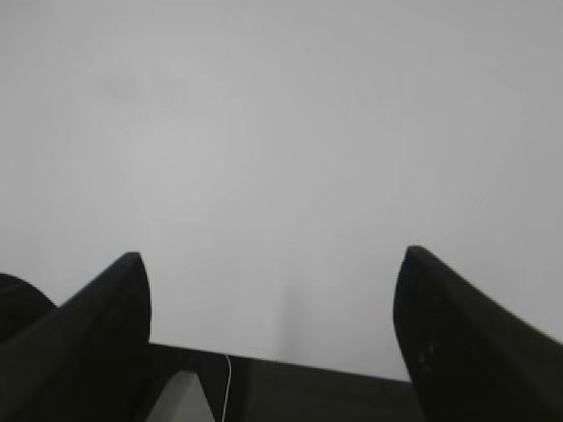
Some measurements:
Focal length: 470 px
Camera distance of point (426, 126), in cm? 27.1cm
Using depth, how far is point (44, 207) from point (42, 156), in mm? 29mm
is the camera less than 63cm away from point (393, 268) yep
